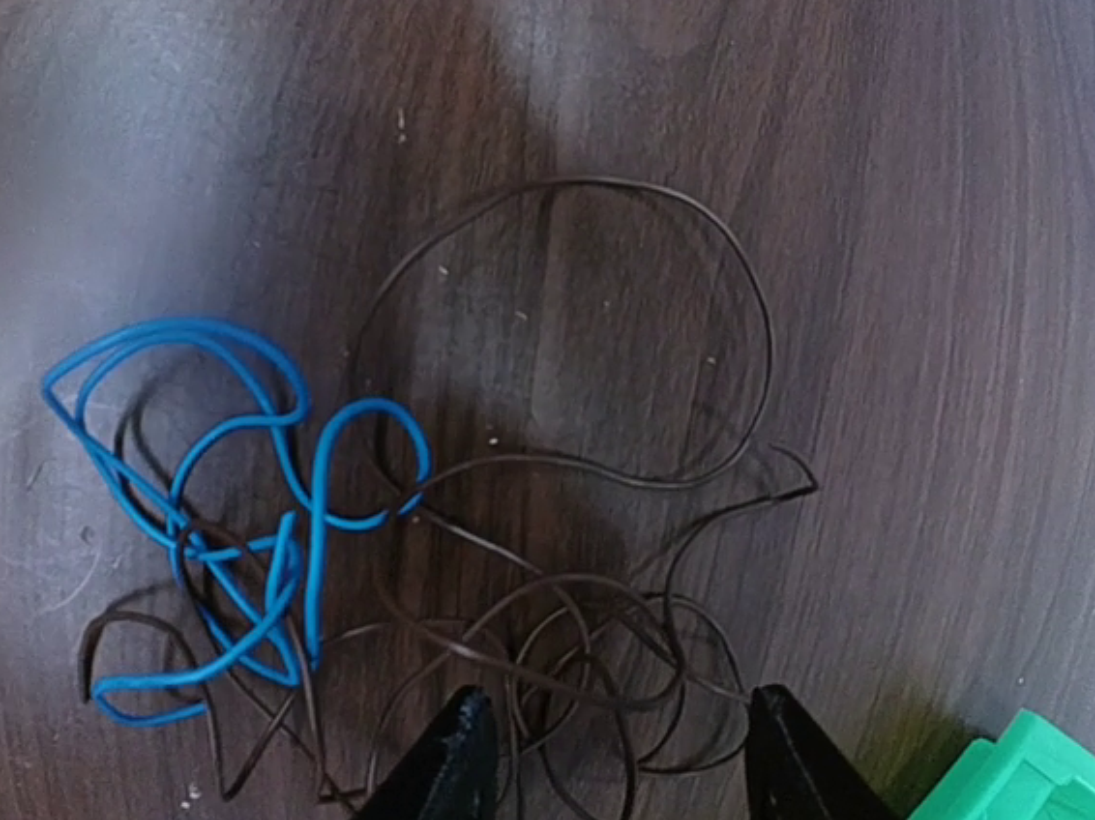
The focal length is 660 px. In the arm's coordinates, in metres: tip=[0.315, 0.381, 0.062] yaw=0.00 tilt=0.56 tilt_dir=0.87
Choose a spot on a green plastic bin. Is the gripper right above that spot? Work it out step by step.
Green plastic bin: at (1034, 782)
Spot straight below the gripper: (539, 623)
Error right in the image ≈ 0.146 m
Error up in the image ≈ -0.080 m
Image right, in the arm's axes = (cos(yaw), sin(yaw)) = (cos(0.00), sin(0.00)) = (1.000, 0.000)
Image up, in the arm's axes = (-sin(yaw), cos(yaw)) = (0.000, 1.000)
Move = error right * image right + error up * image up = 0.146 * (1.000, 0.000) + (-0.080) * (0.000, 1.000) = (0.146, -0.080) m
Target = tip + move = (0.315, 0.381) + (0.146, -0.080) = (0.461, 0.301) m
Length of the move = sqrt(0.146^2 + (-0.080)^2) = 0.166 m
Lined up (within 0.02 m)? 0.166 >= 0.02, so no
